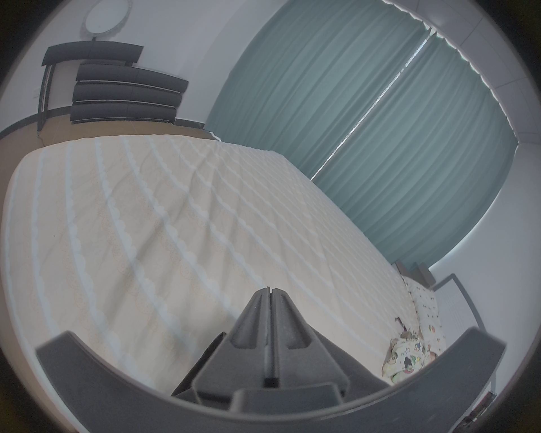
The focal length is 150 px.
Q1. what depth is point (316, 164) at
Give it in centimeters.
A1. That's 137.7 centimeters.

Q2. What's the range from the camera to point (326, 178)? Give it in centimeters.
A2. That's 137.3 centimeters.

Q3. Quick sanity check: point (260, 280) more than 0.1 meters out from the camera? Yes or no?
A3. yes

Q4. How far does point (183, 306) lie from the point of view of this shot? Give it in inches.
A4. Roughly 6.3 inches.

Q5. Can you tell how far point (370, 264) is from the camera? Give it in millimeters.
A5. Its depth is about 681 millimeters.

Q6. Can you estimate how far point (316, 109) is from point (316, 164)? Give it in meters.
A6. Close to 0.562 meters.

